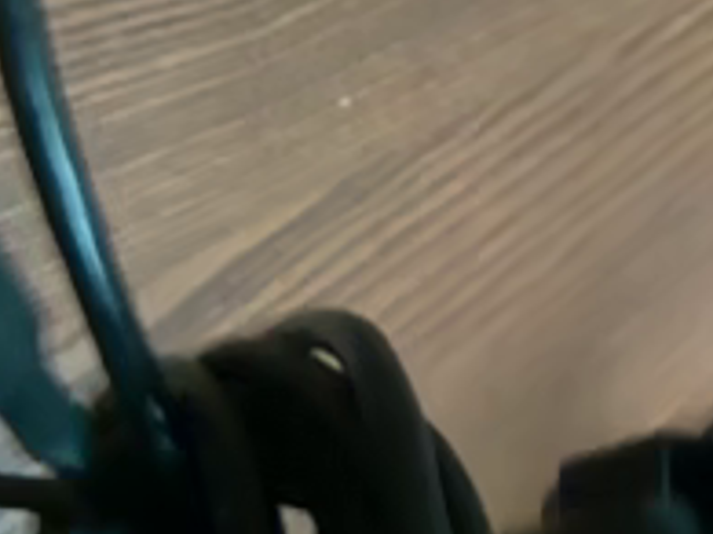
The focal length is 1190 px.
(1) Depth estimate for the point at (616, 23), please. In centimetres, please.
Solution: 43.5 centimetres
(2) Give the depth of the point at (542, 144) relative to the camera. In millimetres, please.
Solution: 420 millimetres
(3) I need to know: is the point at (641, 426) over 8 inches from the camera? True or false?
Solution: True
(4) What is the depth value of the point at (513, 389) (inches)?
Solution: 17.3 inches
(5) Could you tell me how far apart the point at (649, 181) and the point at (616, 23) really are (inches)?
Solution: 2.8 inches
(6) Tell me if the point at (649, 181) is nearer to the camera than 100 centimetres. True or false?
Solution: True
